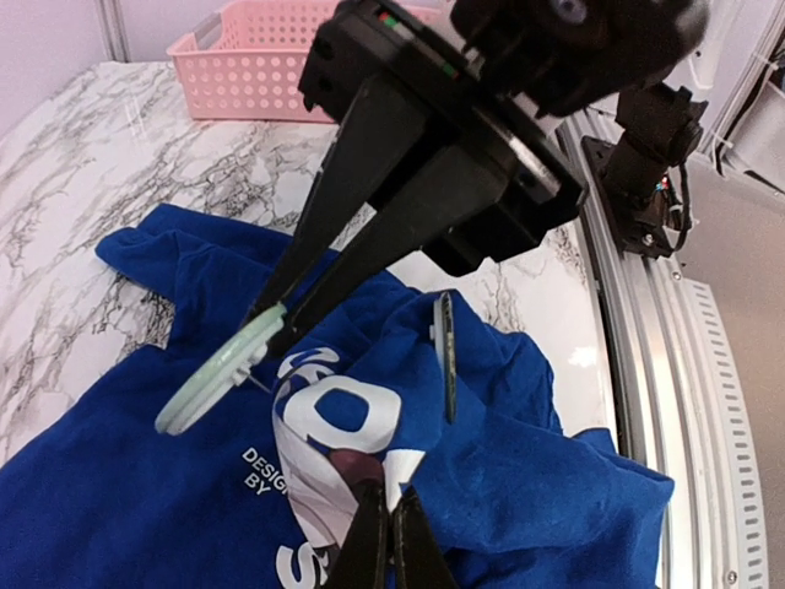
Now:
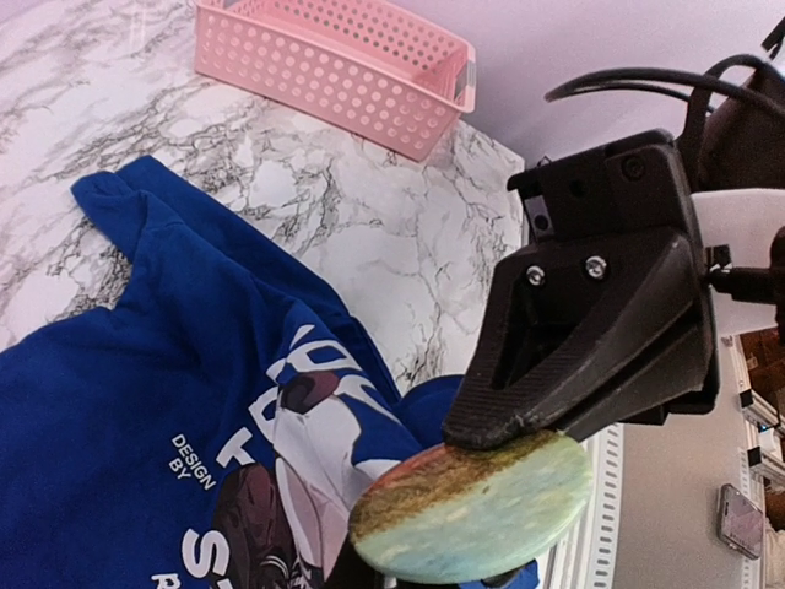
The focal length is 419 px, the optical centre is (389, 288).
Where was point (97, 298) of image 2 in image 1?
[146, 342]
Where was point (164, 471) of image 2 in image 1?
[241, 490]
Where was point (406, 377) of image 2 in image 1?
hidden
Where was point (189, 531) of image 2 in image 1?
[281, 549]
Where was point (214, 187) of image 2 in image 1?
[237, 210]
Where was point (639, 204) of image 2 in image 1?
moved
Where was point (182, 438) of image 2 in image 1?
[253, 452]
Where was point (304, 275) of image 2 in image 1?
hidden
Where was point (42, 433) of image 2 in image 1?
[113, 484]
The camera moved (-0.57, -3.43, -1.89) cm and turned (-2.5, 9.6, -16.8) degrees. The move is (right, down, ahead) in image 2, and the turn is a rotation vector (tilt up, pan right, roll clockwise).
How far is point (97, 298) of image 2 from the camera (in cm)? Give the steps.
In image 1: (146, 342)
Lens distortion: too large to triangulate
Depth by eye ≈ 22.7 cm
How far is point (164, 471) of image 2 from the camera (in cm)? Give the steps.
In image 1: (241, 490)
Lens distortion: too large to triangulate
Depth by eye ≈ 19.4 cm
